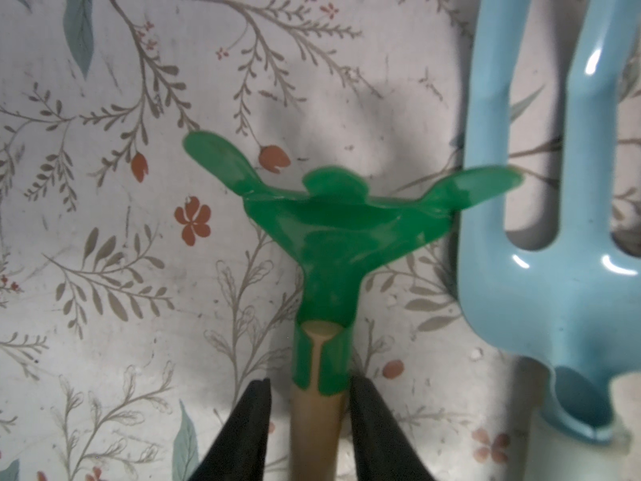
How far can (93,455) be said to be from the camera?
11.9cm

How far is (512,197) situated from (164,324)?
0.134 metres

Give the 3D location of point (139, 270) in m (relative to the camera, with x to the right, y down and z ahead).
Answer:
(-0.076, 0.012, 0.109)

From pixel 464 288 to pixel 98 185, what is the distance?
144 millimetres

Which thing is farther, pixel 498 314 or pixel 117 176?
pixel 117 176

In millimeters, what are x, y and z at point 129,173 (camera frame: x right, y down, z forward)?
(-79, -26, 106)

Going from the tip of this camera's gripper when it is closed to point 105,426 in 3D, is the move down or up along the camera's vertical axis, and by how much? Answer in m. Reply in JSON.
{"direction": "down", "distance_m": 0.028}

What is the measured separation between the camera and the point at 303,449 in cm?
8.5

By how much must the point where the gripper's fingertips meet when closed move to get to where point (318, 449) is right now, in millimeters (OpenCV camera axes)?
(4, 11, -10)

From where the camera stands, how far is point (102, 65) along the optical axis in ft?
0.345

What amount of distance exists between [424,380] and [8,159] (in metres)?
0.196

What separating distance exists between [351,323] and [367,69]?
0.079 meters

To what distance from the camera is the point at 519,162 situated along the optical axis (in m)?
0.086

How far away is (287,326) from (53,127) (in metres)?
0.128

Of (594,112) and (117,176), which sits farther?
(117,176)

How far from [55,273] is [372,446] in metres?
0.145

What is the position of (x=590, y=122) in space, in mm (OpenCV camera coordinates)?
(74, -30, 78)

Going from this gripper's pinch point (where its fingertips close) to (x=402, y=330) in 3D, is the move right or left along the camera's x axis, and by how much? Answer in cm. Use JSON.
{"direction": "right", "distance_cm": 3.3}

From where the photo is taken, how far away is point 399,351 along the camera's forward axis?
0.313 ft

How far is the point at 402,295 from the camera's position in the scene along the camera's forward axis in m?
0.094

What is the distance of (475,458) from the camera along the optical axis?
3.71 inches

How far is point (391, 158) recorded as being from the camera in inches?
3.61

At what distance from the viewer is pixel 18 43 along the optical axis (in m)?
0.110

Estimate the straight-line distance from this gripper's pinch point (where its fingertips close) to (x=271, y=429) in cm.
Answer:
2.6
